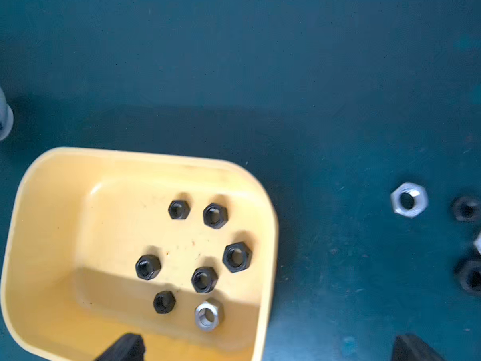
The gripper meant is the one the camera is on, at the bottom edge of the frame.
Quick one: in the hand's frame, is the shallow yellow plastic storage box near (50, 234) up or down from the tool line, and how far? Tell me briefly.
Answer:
You'd move 6.1 centimeters down.
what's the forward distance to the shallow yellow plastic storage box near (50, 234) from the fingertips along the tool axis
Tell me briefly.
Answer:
Roughly 16.1 centimeters.
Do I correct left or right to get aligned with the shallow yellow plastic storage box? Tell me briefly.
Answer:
left
